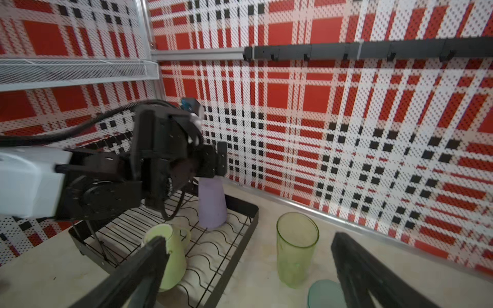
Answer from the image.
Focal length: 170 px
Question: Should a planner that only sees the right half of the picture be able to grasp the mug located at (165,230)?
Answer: no

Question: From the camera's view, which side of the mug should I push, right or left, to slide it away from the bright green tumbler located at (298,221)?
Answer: right

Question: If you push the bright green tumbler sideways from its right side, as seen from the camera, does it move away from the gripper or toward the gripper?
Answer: toward the gripper

